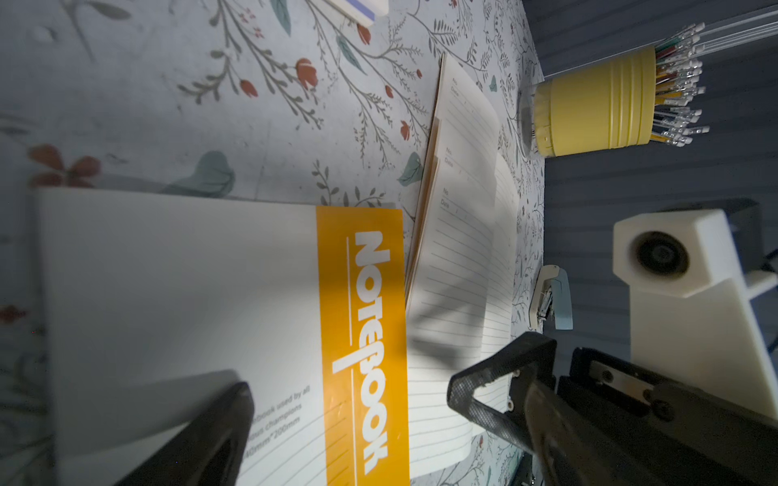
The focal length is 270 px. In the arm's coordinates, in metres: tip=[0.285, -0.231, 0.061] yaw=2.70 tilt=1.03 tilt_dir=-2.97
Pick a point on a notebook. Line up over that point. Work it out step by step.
Notebook: at (460, 270)
Going straight down, the gripper lands at: (310, 367)
Error right in the picture: about 0.141 m
Error up in the picture: about 0.034 m
Picture right, in the arm's axes = (cos(yaw), sin(yaw)) = (cos(2.70), sin(2.70)) = (-0.904, 0.427)
Picture up, in the arm's axes = (-sin(yaw), cos(yaw)) = (-0.427, -0.904)
Move = error right * picture right + error up * picture up = 0.141 * (-0.904, 0.427) + 0.034 * (-0.427, -0.904) = (-0.142, 0.029) m
Goal = tip + move = (0.285, -0.231) + (-0.142, 0.029) = (0.143, -0.202) m
Length of the move = sqrt((-0.142)^2 + 0.029^2) = 0.145 m
Lined up before the move (within 0.02 m)? 0.145 >= 0.02, so no
